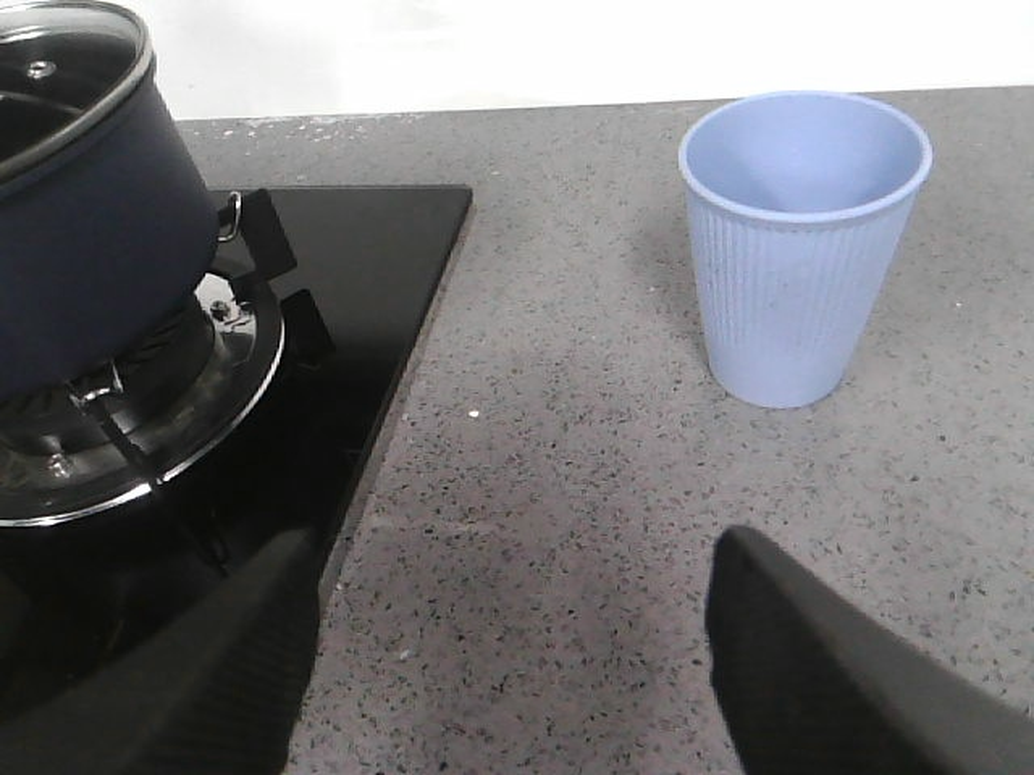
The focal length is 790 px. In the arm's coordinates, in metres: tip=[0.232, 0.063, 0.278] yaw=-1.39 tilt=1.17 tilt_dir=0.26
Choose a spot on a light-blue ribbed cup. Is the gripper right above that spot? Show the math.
Light-blue ribbed cup: pixel (802, 178)
Where the gripper would land: below the image
Error right in the image ~ 0.095 m
Error up in the image ~ 0.197 m
Image right, in the arm's axes = (cos(yaw), sin(yaw)) = (cos(-1.39), sin(-1.39)) = (0.180, -0.984)
Image up, in the arm's axes = (-sin(yaw), cos(yaw)) = (0.984, 0.180)
Move = error right * image right + error up * image up = 0.095 * (0.180, -0.984) + 0.197 * (0.984, 0.180) = (0.211, -0.058) m
Target = tip + move = (0.232, 0.063) + (0.211, -0.058) = (0.443, 0.005) m
Length of the move = sqrt(0.211**2 + (-0.058)**2) = 0.219 m
Lined up (within 0.02 m)? 0.219 >= 0.02, so no
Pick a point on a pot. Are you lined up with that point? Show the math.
Pot: pixel (109, 222)
Where the gripper would land: below the image
Error right in the image ~ -0.153 m
Error up in the image ~ 0.184 m
Image right, in the arm's axes = (cos(yaw), sin(yaw)) = (cos(-1.39), sin(-1.39)) = (0.180, -0.984)
Image up, in the arm's axes = (-sin(yaw), cos(yaw)) = (0.984, 0.180)
Move = error right * image right + error up * image up = -0.153 * (0.180, -0.984) + 0.184 * (0.984, 0.180) = (0.154, 0.184) m
Target = tip + move = (0.232, 0.063) + (0.154, 0.184) = (0.386, 0.247) m
Length of the move = sqrt(0.154**2 + 0.184**2) = 0.240 m
Lined up (within 0.02 m)? 0.240 >= 0.02, so no
